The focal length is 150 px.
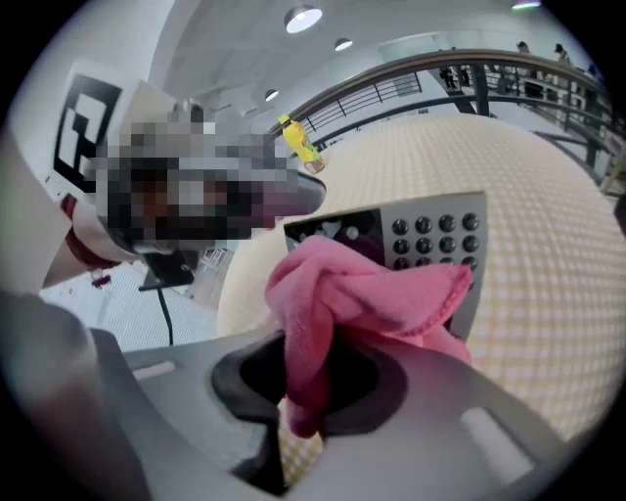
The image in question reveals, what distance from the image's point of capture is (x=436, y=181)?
20.0 centimetres

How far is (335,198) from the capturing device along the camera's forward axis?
0.354m

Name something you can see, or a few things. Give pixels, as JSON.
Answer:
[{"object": "pink cloth", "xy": [365, 292]}]

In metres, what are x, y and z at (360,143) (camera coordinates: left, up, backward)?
(-0.176, 0.404, -0.483)

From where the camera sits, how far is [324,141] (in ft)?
2.930

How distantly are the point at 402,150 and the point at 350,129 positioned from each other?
674 mm

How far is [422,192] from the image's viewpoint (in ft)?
0.687

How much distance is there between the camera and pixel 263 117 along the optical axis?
3629 mm

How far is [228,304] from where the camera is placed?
1.239 feet

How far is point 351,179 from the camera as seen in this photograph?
364 mm

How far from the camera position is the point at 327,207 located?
35.1cm

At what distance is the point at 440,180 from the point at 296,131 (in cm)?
45.0

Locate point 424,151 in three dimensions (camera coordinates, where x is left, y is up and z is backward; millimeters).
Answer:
(-255, 225, -256)

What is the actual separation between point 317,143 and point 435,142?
87.3 centimetres

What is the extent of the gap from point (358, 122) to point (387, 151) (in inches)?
24.69
